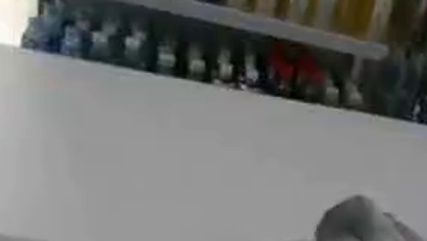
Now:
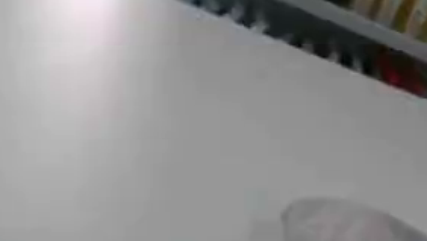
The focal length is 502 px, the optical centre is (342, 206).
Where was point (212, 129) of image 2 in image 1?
out of view
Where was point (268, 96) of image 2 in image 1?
[49, 133]
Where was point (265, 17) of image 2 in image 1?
[142, 28]
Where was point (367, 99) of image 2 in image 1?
[191, 110]
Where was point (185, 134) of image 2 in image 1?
out of view
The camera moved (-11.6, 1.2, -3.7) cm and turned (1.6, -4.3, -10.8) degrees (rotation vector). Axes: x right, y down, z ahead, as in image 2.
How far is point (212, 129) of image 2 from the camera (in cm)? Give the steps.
Same point in image 1: out of view, so can't triangulate
Depth by eye ≈ 34.3 cm
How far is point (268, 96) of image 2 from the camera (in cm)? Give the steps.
Same point in image 1: (49, 133)
Lens distortion: small
Without the rotation = (49, 133) rotated by (-1.6, 4.3, 10.8) degrees = (115, 102)
Disparity in x = 115 − 268 = -153 px
Pixels from centre = 115 − 342 = -227 px
Depth = (focal length × move right − pixels from centre × move ahead) ÷ disparity = (502 × (-11.6) − (-227) × (-3.7)) ÷ (-153) = (-5823.2 − 839.9) ÷ (-153) = -6663.1 ÷ (-153) = 43.5 cm
